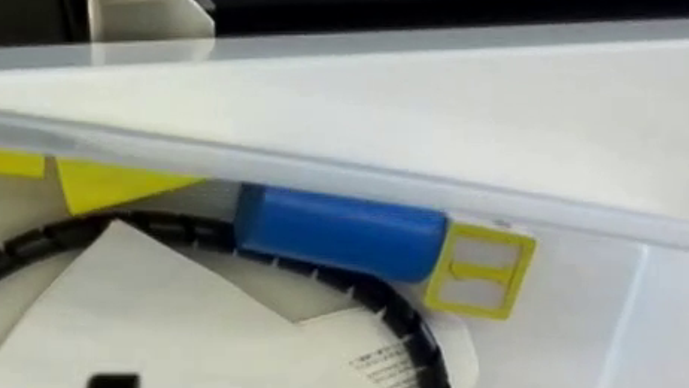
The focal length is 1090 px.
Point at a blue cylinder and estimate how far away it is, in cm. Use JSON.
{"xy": [379, 238], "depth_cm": 33.5}
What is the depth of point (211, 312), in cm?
36.3
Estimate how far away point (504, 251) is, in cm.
34.2
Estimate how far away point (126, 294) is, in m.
0.354
